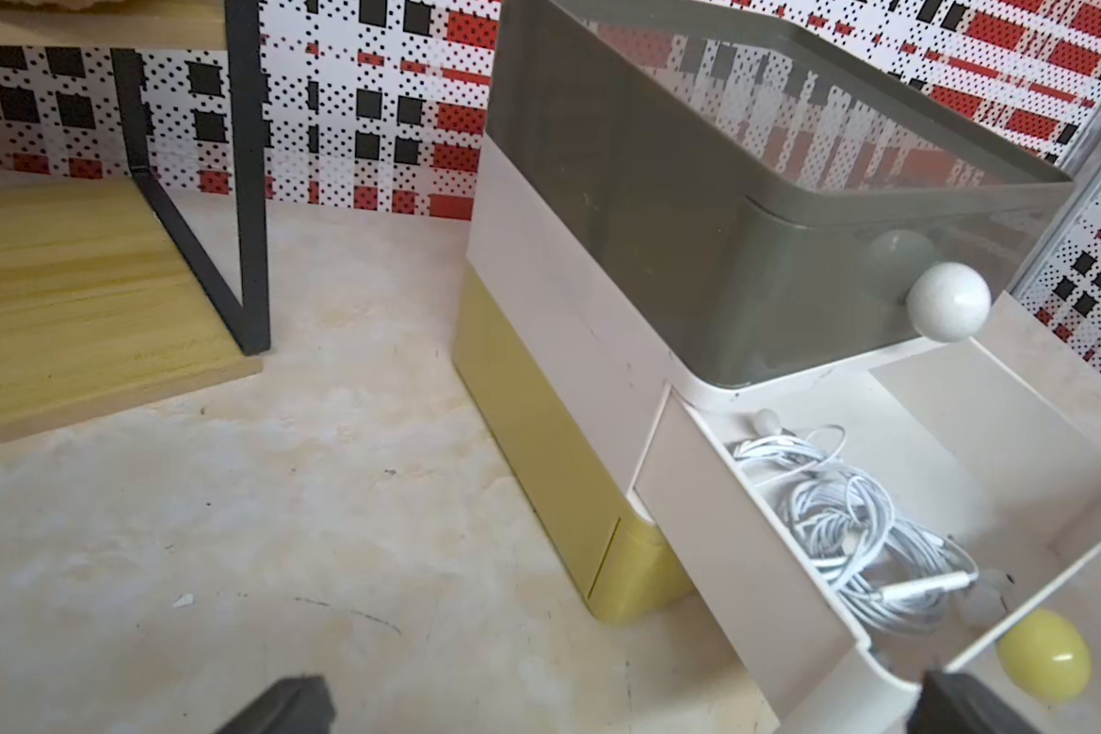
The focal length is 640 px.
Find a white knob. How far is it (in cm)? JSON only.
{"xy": [946, 301], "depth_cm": 23.5}
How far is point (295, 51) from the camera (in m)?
0.460
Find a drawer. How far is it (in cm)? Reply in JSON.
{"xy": [983, 463], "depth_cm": 33.4}
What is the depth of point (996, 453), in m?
0.328
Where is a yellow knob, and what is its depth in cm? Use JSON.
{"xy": [1046, 659], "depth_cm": 22.0}
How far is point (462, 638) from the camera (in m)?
0.278
